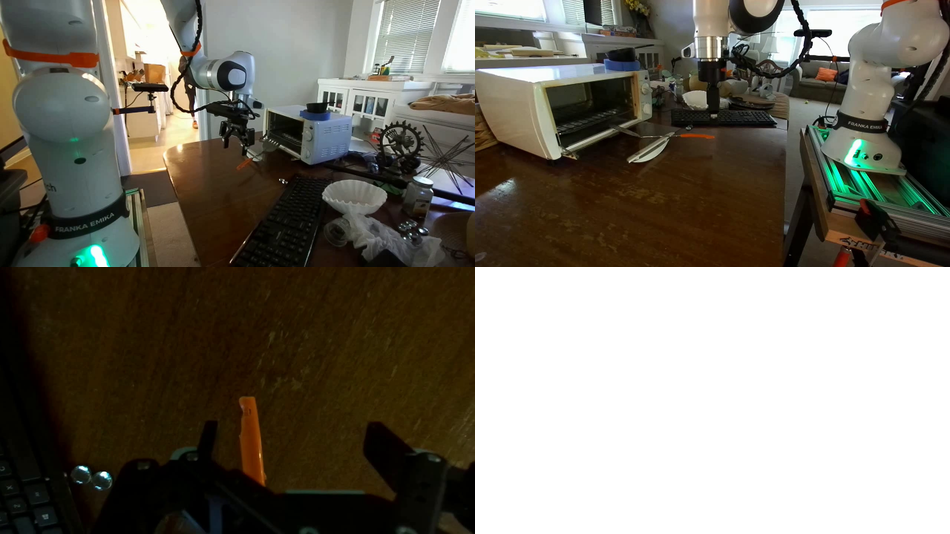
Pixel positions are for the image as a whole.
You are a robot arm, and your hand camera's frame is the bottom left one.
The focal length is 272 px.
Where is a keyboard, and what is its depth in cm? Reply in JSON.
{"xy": [28, 489], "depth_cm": 24.4}
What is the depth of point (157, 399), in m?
0.25
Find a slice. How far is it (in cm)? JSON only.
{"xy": [252, 443], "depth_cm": 21.7}
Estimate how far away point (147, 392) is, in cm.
24.6
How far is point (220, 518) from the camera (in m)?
0.10
